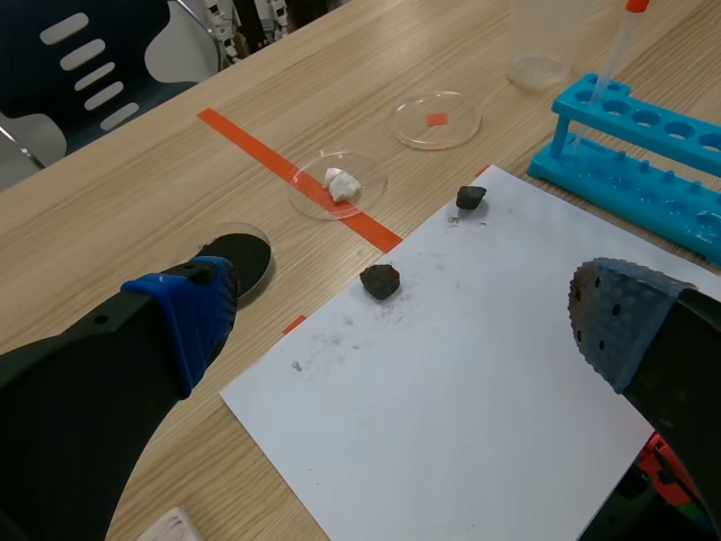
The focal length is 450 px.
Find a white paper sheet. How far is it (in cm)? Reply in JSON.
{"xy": [442, 411], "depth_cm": 27.2}
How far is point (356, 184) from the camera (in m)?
0.40
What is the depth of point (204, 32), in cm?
147.1
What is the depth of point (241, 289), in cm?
34.1
